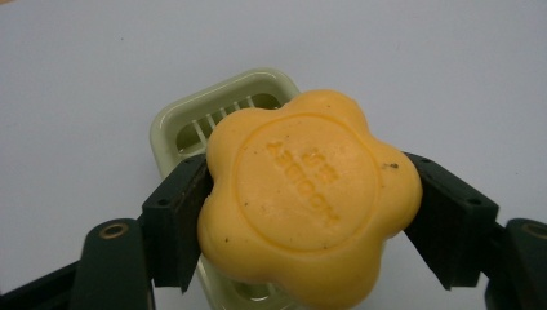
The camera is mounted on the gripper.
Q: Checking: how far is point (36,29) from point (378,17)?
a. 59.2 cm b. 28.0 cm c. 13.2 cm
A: b.
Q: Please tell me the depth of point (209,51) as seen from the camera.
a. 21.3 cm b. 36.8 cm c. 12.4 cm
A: a.
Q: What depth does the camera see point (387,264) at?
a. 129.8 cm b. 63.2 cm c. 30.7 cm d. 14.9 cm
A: d.
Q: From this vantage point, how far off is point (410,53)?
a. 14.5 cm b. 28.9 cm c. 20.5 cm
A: c.
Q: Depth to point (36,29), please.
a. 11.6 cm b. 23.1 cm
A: b.
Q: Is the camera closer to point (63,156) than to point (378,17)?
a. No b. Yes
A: b.
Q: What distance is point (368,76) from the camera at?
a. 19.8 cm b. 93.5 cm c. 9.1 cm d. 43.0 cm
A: a.
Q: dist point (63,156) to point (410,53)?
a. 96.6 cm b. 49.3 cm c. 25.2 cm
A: c.
